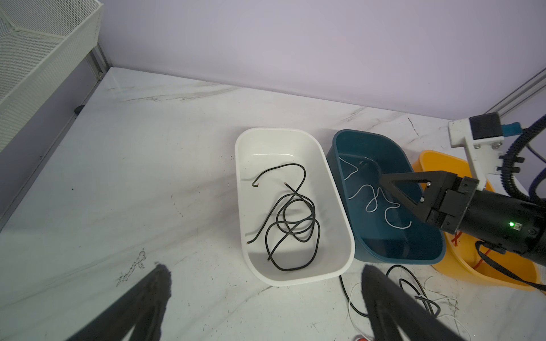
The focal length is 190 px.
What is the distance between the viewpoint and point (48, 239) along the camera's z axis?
26.3 centimetres

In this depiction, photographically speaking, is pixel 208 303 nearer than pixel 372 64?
Yes

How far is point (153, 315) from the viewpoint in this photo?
0.271ft

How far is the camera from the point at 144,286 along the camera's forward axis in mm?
78

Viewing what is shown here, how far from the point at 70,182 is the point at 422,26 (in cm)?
76.8

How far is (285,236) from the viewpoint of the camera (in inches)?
12.57

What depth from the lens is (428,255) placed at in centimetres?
31.0

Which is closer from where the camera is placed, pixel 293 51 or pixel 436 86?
pixel 293 51

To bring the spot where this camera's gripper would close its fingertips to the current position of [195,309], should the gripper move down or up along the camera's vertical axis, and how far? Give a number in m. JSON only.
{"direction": "down", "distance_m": 0.125}

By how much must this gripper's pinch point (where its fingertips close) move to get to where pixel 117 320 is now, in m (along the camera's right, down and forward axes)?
(-0.049, -0.004, -0.030)

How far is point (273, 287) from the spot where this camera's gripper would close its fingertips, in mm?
224

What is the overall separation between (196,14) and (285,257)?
49.5cm

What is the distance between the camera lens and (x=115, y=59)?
1.588 feet

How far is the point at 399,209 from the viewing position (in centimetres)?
39.1

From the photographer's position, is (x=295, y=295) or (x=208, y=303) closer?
(x=208, y=303)

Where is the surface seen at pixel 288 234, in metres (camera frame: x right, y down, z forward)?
(0.033, 0.103, 0.318)

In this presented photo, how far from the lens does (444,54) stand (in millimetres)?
502

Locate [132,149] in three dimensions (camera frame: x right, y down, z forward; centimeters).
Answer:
(-25.2, -3.1, 35.8)

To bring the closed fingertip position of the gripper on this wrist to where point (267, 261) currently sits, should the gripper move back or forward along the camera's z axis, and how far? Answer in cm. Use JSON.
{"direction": "forward", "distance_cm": 20.6}

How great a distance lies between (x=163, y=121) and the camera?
1.330 ft

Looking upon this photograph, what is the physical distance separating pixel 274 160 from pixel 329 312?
0.835ft

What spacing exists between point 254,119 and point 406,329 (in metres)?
0.433

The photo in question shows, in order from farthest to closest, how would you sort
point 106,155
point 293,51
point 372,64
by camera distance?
point 372,64 → point 293,51 → point 106,155

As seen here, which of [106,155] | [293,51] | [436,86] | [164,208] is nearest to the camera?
[164,208]

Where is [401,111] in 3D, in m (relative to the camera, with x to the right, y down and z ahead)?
(0.449, -0.178, 0.647)

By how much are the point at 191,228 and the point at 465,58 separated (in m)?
0.771

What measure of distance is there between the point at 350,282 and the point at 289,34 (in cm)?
49.5
